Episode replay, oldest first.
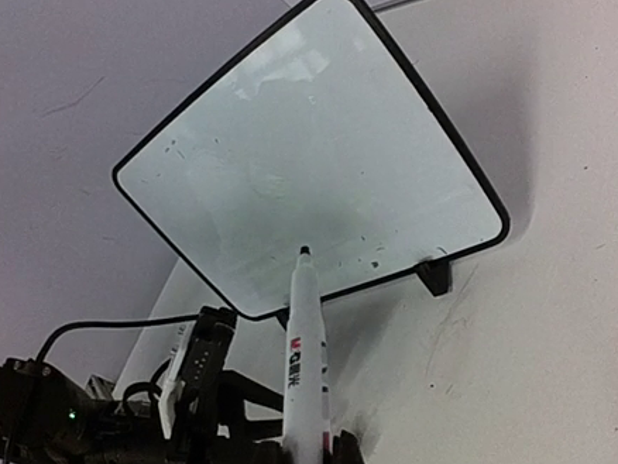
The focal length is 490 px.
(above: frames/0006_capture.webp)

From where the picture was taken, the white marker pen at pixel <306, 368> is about 11.0 cm away.
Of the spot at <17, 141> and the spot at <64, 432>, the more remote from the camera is the spot at <17, 141>.
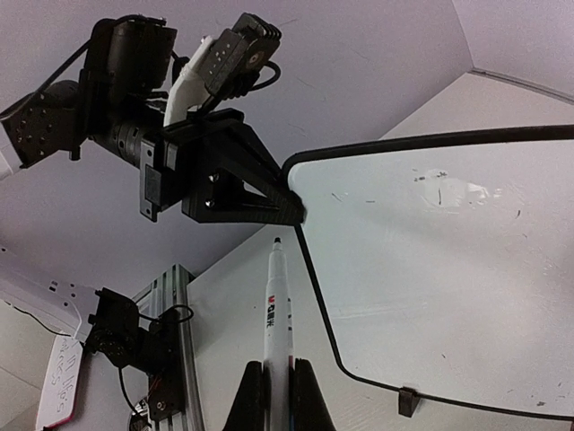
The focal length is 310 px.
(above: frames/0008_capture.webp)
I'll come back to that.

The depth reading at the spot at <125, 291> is 57.8 cm.
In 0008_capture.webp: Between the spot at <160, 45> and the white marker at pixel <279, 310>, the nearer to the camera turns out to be the white marker at pixel <279, 310>.
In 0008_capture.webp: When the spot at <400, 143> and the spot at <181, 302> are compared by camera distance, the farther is the spot at <181, 302>.
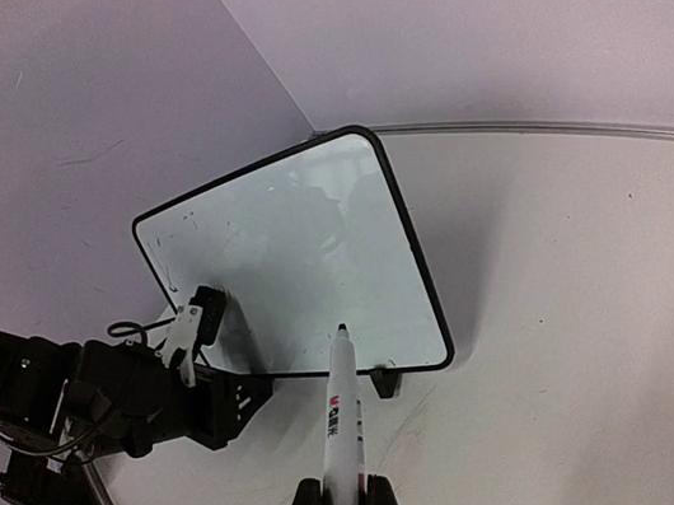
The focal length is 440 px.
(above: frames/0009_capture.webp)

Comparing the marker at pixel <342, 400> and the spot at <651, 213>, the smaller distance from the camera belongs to the marker at pixel <342, 400>.
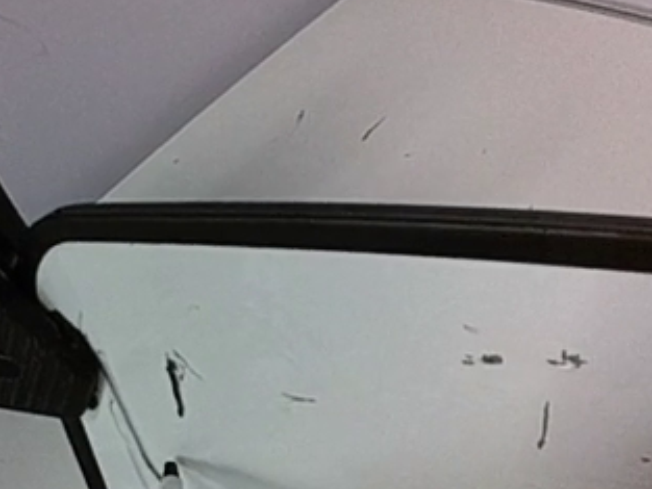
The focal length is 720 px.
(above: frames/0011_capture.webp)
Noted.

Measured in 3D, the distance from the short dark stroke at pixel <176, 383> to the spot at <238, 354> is 1.9 cm.
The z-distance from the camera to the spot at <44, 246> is 12.7 cm.
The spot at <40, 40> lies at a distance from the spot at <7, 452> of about 29.0 cm.
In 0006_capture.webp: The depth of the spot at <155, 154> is 39.4 cm.
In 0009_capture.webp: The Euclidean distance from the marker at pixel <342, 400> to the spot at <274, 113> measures 82.7 cm.
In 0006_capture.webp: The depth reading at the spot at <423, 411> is 33.2 cm.
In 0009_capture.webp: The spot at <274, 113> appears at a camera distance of 86.2 cm.
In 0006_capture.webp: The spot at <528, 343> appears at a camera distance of 29.8 cm.
